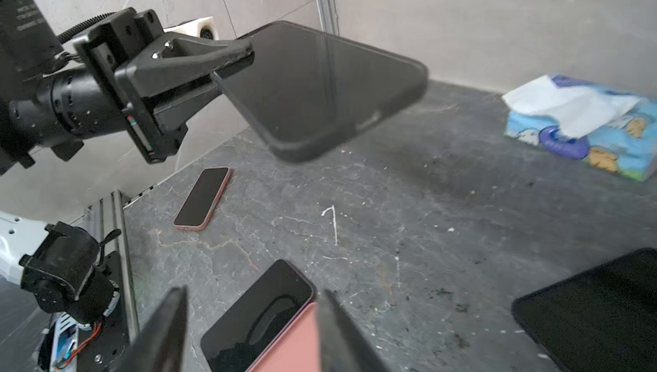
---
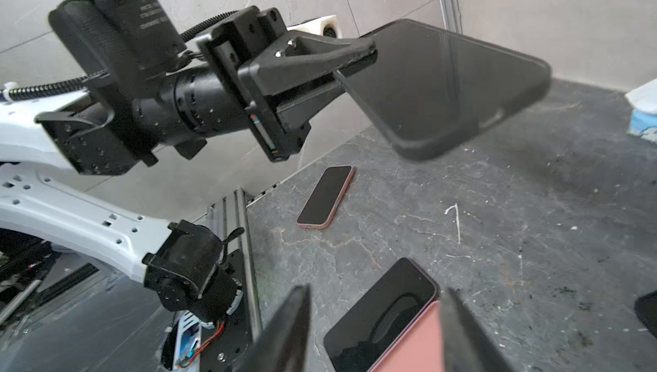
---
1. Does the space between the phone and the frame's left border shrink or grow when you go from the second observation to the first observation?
shrink
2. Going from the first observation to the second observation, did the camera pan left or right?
left
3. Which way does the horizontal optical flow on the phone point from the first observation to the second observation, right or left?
right
